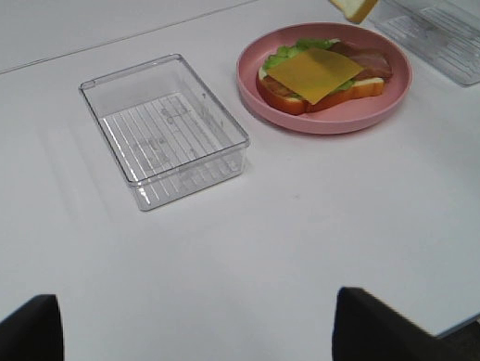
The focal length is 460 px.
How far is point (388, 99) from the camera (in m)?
0.55
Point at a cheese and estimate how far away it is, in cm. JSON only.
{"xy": [317, 71], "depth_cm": 55.8}
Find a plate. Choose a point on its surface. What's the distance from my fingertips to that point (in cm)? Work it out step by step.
Where the fingertips would meet: at (194, 322), depth ≈ 12.1 cm
Plate: at (356, 115), depth ≈ 54.4 cm
Ahead = object depth − fingertip depth = 54.4 − 12.1 = 42.3 cm
Right of the fingertips ≈ 19.1 cm
Down from the fingertips ≈ -13.5 cm
Straight-line distance = √(ahead² + right² + down²) = √(42.3² + 19.1² + (-13.5)²) = 48.3 cm
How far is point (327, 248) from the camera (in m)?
0.43
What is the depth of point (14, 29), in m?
0.75
